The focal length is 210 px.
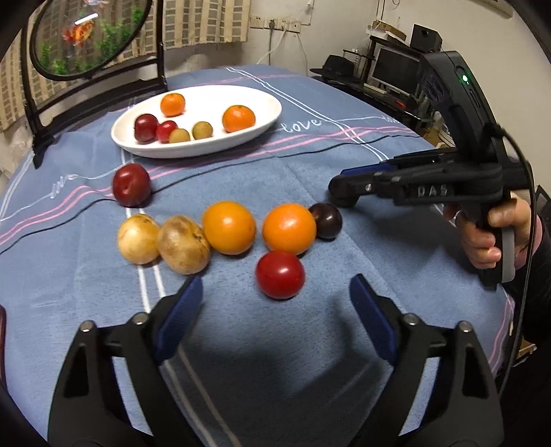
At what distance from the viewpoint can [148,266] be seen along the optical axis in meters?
0.137

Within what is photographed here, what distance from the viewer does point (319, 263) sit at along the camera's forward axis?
15.6 centimetres

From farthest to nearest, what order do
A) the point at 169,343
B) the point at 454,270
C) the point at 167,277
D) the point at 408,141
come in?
1. the point at 408,141
2. the point at 454,270
3. the point at 167,277
4. the point at 169,343

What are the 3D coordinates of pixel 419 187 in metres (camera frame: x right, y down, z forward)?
(0.087, -0.019, 0.106)

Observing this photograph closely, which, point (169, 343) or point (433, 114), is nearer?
point (169, 343)

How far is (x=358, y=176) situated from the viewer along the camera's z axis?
16.1cm

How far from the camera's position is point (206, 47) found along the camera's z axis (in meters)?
0.794

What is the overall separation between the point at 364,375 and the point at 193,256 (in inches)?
5.30

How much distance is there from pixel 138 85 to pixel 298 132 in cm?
38.9

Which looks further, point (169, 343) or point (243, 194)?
point (243, 194)

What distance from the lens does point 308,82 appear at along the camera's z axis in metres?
0.476

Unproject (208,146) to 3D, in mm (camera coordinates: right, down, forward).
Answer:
(-69, -73, 200)

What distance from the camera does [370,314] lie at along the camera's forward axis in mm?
83

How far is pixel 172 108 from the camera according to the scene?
0.923 ft

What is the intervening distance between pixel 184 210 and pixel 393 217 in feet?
0.681

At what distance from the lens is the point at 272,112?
0.281 m

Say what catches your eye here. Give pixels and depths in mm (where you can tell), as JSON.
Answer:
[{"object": "red plum", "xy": [132, 184], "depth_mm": 156}, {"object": "white plate", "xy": [206, 100], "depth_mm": 335}, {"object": "red tomato", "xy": [280, 275], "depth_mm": 119}, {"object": "black stand", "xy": [86, 34]}, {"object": "monitor", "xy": [393, 69], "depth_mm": 1033}]

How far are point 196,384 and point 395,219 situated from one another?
0.738 feet
